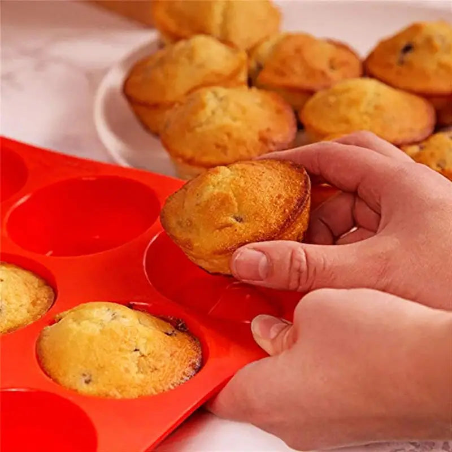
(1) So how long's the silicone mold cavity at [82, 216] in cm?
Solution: About 7 centimetres.
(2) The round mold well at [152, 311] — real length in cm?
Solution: About 7 centimetres.
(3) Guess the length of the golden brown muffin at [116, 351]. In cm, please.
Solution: About 6 centimetres.
